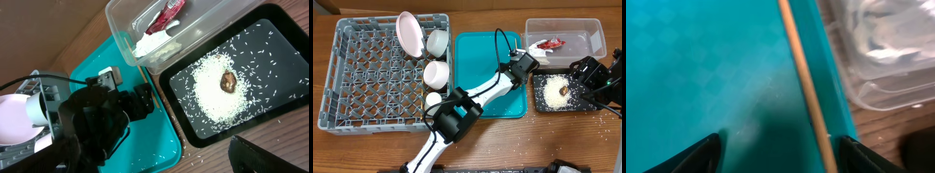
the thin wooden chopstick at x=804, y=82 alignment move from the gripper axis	right by 0.02 metres; up by 0.03 metres
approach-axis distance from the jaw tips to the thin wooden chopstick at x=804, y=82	0.03 metres
